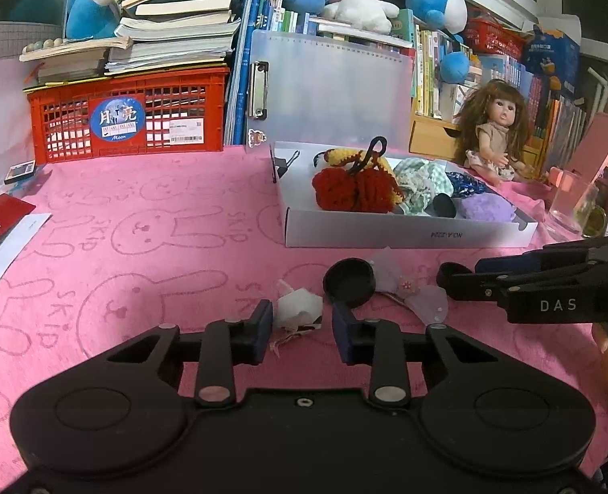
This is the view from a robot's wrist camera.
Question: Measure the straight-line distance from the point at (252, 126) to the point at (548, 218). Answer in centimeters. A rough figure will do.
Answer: 50 centimeters

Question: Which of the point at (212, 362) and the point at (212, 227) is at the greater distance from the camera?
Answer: the point at (212, 227)

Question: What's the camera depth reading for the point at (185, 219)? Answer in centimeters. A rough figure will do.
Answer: 26 centimeters

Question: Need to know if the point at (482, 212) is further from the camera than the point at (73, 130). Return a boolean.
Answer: false

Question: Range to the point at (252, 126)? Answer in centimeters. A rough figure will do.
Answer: 45 centimeters

